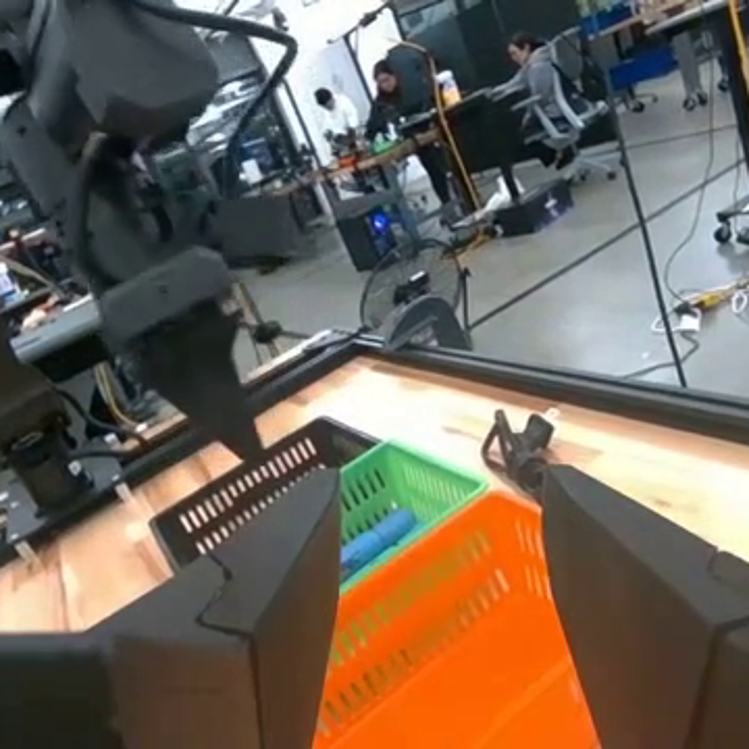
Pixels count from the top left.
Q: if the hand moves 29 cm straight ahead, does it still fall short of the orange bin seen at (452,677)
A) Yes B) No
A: B
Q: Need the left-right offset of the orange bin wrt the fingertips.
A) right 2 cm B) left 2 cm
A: A
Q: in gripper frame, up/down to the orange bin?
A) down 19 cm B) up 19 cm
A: A
